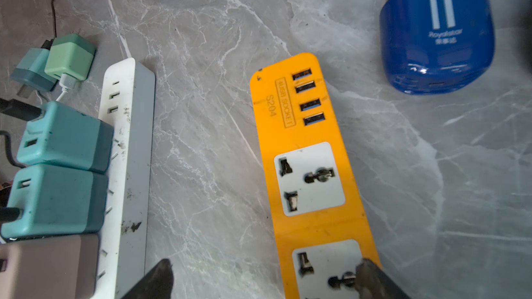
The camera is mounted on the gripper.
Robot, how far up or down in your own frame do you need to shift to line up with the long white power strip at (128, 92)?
up by 4.1 cm
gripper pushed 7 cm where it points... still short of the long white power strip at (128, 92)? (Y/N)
Y
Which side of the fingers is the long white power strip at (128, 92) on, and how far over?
left by 12.5 cm
